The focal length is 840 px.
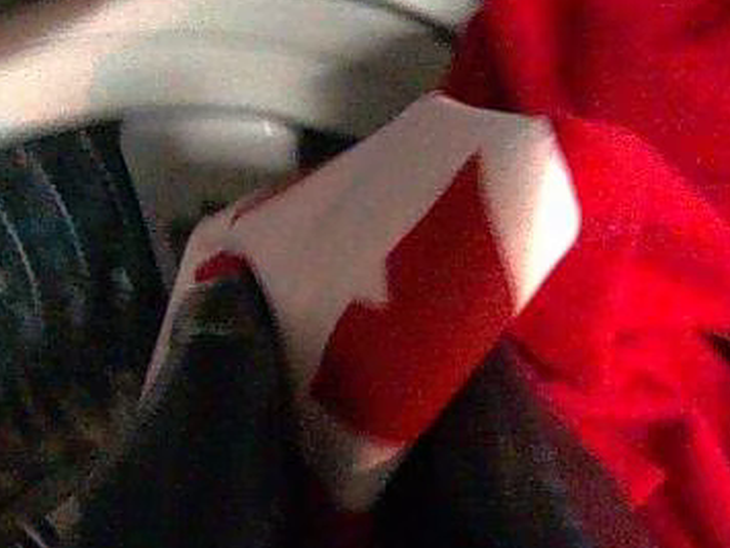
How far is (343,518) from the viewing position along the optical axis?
0.07 m

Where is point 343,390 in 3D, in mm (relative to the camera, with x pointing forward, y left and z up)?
(68, 2, -9)

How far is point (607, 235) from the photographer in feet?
0.26

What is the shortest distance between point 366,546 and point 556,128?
38 millimetres

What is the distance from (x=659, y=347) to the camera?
0.10 m

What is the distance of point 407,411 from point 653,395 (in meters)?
0.04

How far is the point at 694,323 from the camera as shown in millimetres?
107

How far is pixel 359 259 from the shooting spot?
0.07 metres

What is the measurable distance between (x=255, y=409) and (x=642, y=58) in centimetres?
9.0

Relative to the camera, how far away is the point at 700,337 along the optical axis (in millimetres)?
108

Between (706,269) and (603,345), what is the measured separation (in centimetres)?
2.5

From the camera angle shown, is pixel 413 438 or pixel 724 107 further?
pixel 724 107

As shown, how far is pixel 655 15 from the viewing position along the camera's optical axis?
0.431 feet

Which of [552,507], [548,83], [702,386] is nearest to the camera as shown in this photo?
[552,507]

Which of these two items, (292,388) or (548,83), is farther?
(548,83)

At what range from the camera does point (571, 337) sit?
0.08 meters

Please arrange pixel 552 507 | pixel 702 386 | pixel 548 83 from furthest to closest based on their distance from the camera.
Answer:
pixel 548 83 > pixel 702 386 > pixel 552 507

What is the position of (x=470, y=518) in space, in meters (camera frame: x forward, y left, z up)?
(0.063, -0.007, -0.017)

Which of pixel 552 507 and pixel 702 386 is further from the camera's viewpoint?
pixel 702 386

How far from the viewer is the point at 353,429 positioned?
6.8 cm

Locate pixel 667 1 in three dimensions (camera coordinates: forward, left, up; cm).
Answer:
(13.3, -4.7, 4.2)
